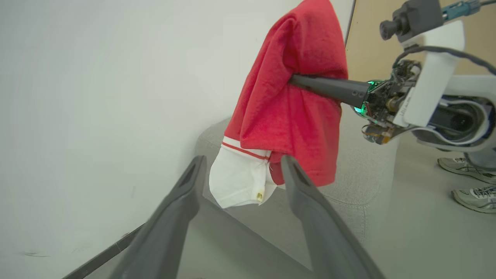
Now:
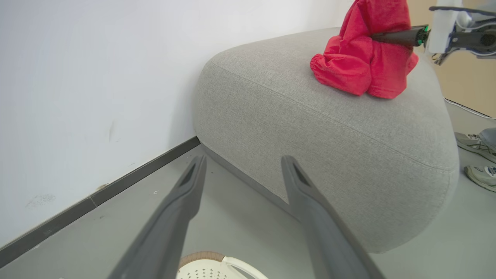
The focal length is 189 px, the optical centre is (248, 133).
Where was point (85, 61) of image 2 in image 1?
[118, 150]
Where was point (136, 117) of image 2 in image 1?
[150, 180]
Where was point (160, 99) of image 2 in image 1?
[167, 164]
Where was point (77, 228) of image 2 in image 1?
[106, 269]
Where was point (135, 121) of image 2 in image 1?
[149, 183]
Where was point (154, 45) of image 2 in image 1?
[161, 131]
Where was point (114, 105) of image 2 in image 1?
[135, 174]
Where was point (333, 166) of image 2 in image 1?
[283, 208]
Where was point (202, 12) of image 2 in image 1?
[193, 104]
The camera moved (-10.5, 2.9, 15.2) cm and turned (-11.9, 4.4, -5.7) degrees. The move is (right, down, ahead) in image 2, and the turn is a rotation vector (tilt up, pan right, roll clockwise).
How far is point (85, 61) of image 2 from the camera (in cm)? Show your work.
Same point in image 1: (118, 150)
Lens distortion: too large to triangulate
Depth ≈ 28.7 cm
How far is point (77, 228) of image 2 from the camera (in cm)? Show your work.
Same point in image 1: (106, 269)
Lens distortion: too large to triangulate
Depth ≈ 39.0 cm
